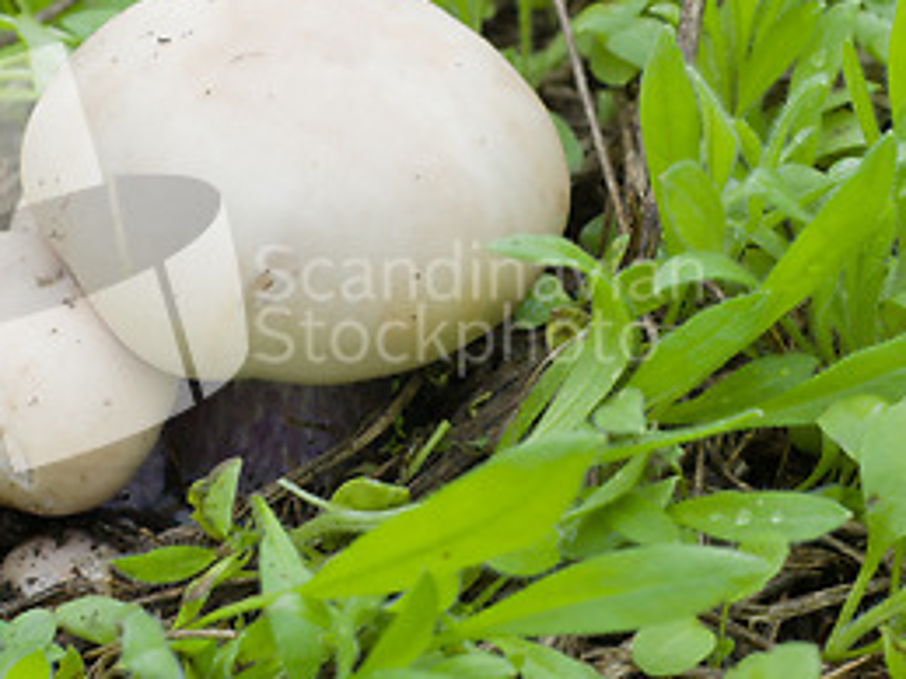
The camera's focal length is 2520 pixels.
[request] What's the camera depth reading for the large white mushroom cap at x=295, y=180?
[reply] 13.5in
